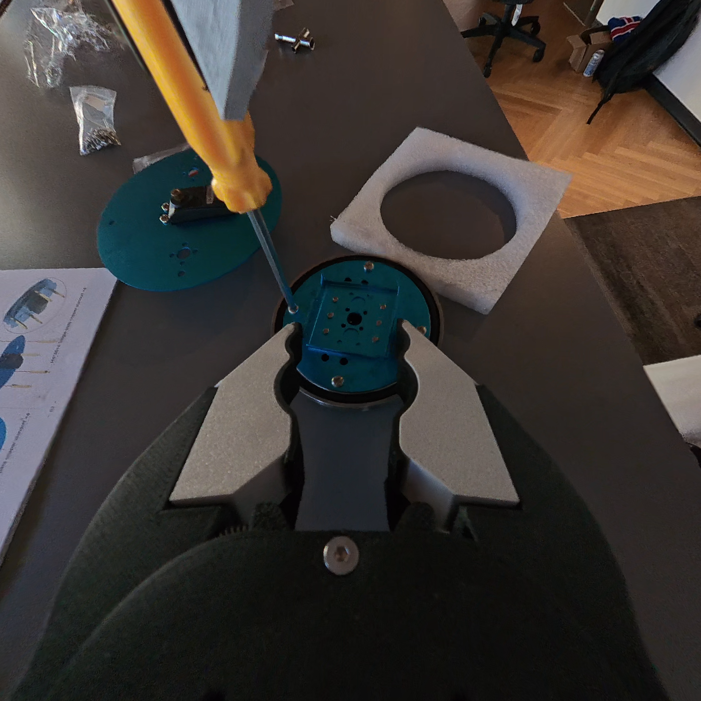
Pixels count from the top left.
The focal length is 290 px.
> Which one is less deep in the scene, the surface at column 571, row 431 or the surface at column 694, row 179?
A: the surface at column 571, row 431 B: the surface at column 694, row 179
A
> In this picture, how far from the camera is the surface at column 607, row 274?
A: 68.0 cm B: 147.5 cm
B
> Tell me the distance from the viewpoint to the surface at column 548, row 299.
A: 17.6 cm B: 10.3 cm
A
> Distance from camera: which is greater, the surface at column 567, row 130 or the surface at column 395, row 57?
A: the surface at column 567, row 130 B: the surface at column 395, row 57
A
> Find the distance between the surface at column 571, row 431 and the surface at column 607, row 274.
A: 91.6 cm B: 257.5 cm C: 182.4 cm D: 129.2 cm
C
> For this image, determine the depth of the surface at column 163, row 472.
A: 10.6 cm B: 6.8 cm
B
